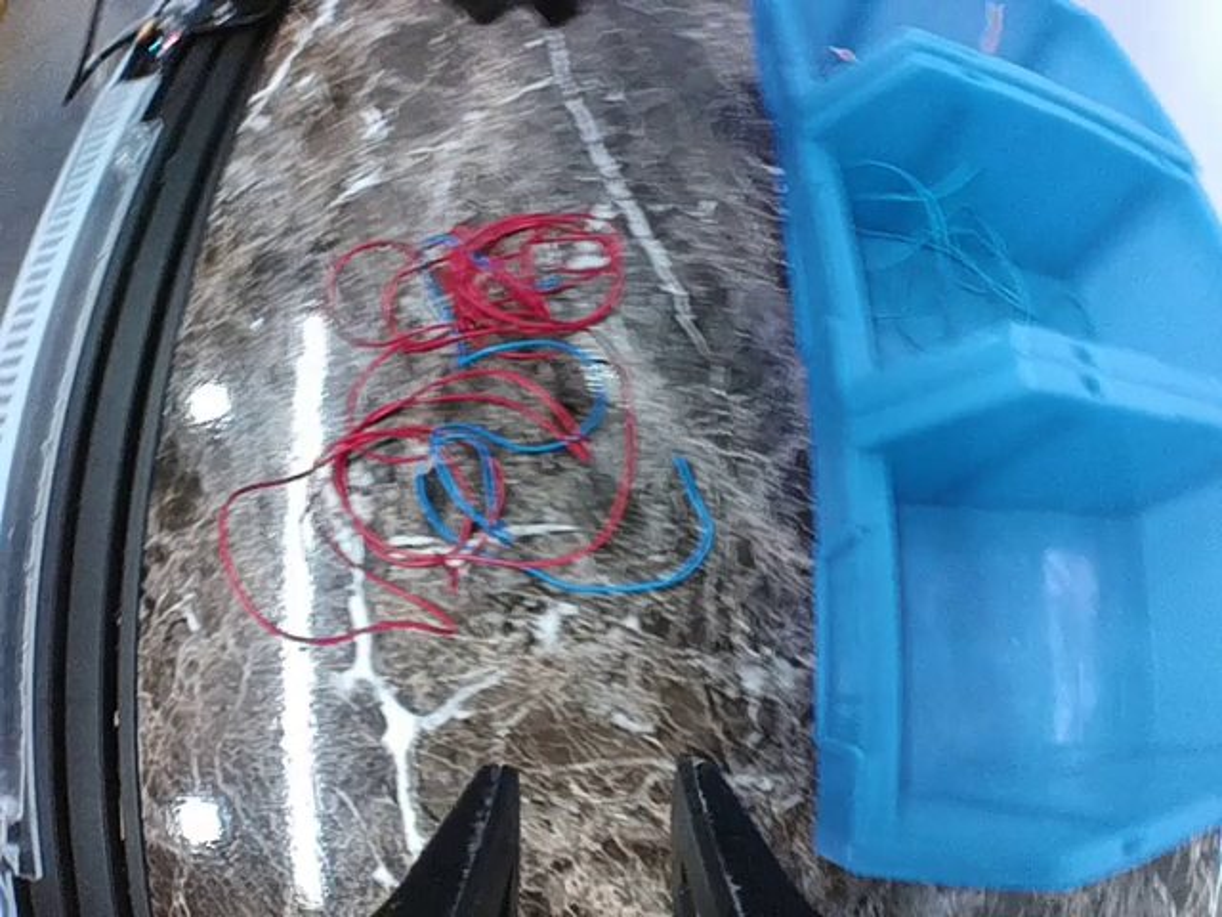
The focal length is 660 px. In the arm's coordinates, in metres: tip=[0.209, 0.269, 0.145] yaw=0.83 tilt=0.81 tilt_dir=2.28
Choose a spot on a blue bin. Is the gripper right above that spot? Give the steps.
Blue bin: at (1003, 249)
Going straight down, the gripper lands at: (549, 735)
Error right in the picture ≈ 0.250 m
Error up in the picture ≈ 0.237 m
Picture right, in the arm's axes = (cos(yaw), sin(yaw)) = (cos(0.83), sin(0.83)) = (0.675, 0.738)
Picture up, in the arm's axes = (-sin(yaw), cos(yaw)) = (-0.738, 0.675)
Move = error right × picture right + error up × picture up = 0.250 × (0.675, 0.738) + 0.237 × (-0.738, 0.675) = (-0.006, 0.344) m
Target = tip + move = (0.209, 0.269) + (-0.006, 0.344) = (0.203, 0.613) m
Distance to move = √((-0.006)² + 0.344²) = 0.344 m
Lined up (within 0.02 m)? 0.344 ≥ 0.02, so no
